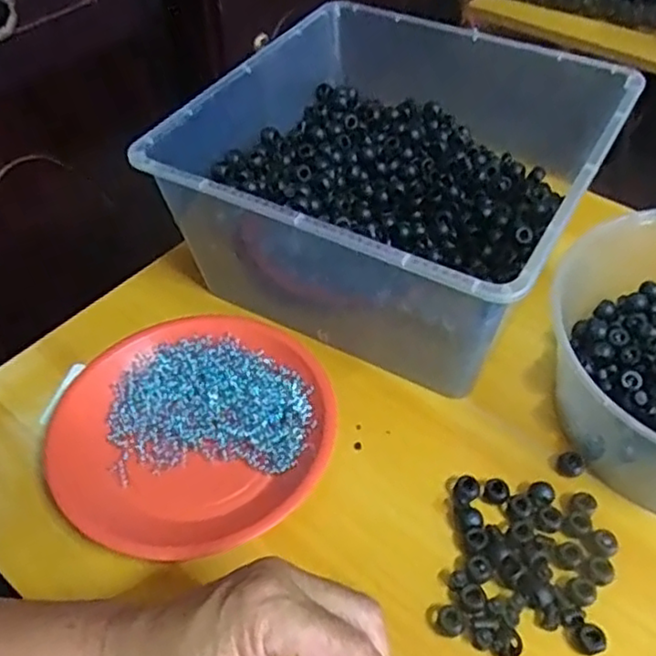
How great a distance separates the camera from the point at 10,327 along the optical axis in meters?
0.663

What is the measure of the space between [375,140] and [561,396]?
302 millimetres

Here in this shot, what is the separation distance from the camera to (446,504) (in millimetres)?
445

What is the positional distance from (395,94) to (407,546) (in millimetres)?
444

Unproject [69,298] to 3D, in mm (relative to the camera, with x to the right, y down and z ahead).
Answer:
(-258, -29, 675)

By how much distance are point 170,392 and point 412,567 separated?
0.708ft

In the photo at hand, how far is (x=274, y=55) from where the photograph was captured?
60.1cm

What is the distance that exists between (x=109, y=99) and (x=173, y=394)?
28.2cm

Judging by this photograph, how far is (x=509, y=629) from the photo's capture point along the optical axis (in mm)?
376

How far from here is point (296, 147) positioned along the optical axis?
0.621 metres

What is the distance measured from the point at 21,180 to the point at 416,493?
0.437 meters

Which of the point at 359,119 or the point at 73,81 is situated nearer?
the point at 73,81

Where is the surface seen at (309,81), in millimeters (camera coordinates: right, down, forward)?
(-17, -234, 642)

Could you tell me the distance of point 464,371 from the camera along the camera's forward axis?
18.33 inches

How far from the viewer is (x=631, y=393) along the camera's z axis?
44.6 cm

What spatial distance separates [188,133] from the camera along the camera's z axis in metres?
0.528

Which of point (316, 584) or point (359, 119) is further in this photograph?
point (359, 119)

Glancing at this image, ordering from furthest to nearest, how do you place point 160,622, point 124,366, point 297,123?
point 297,123, point 124,366, point 160,622

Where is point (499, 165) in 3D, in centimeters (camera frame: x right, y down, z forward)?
(15.9, -15.0, 61.5)

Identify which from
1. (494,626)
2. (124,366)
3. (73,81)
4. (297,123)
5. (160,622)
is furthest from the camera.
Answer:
(297,123)

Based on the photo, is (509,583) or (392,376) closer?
(509,583)

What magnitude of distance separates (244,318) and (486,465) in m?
0.219

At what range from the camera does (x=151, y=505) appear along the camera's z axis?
44.9cm
